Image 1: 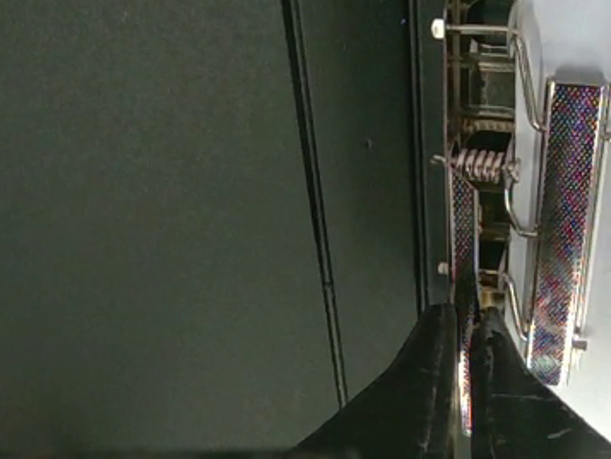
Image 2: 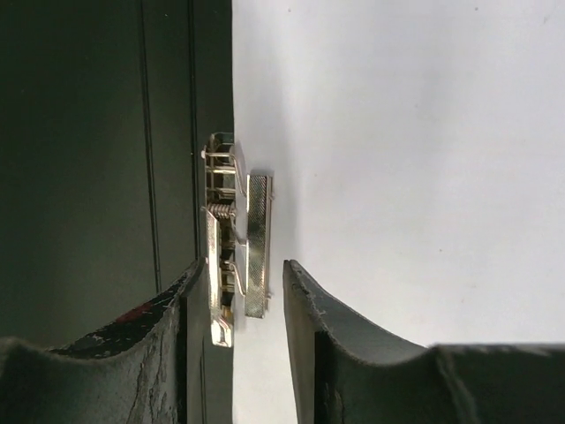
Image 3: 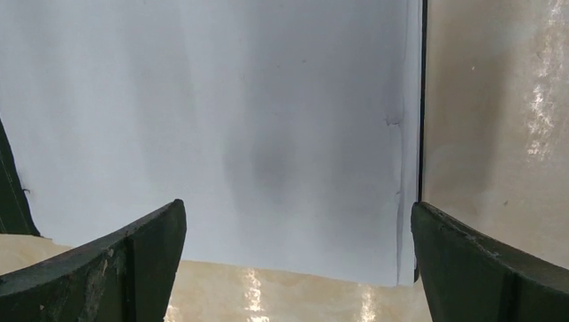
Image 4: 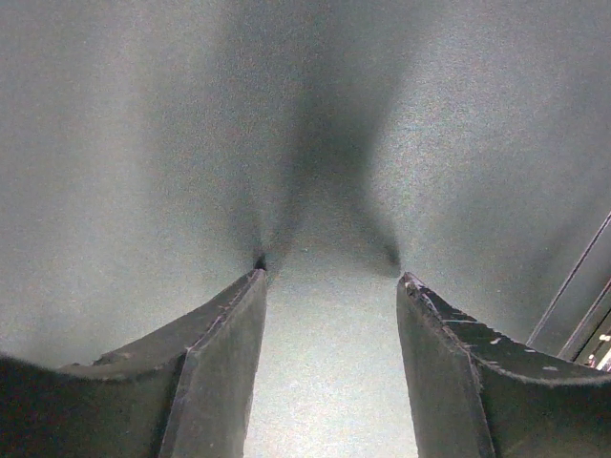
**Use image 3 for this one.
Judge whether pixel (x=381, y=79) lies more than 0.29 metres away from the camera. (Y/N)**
N.

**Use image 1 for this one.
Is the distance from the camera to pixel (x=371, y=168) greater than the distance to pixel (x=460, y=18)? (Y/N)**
Y.

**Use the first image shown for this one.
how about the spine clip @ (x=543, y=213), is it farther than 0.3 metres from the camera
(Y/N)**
N.

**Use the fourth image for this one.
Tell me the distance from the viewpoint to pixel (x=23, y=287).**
Approx. 0.153 metres.

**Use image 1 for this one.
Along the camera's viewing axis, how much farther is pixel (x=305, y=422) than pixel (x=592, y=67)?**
Approx. 0.071 metres.

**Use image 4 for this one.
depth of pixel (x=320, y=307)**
Approx. 0.162 metres.

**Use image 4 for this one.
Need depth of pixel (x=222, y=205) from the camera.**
Approx. 0.142 metres.

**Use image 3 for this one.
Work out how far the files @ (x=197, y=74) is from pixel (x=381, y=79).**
Approx. 0.079 metres.

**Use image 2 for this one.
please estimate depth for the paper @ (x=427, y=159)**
Approx. 0.162 metres.

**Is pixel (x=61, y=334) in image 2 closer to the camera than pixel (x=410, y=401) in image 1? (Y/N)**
N.

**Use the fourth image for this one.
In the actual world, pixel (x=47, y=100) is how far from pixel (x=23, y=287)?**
Approx. 0.070 metres.

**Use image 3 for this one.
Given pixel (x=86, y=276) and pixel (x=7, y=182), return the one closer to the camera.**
Pixel (x=86, y=276).

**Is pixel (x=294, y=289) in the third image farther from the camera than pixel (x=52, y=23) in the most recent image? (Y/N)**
Y.

